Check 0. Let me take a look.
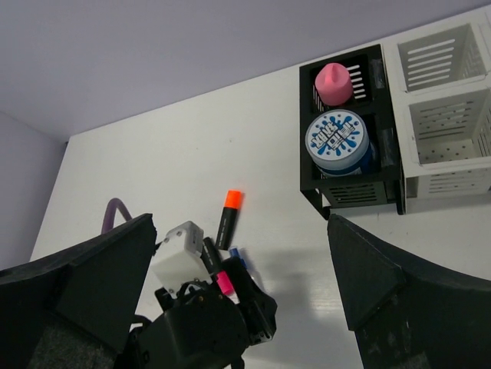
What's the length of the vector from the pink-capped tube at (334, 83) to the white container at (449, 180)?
I get 164 mm.
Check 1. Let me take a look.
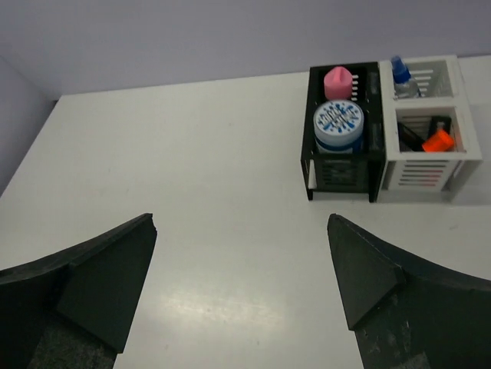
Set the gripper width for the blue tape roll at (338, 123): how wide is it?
About 61 mm across.
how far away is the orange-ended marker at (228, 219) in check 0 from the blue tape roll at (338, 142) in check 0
Just about 264 mm.
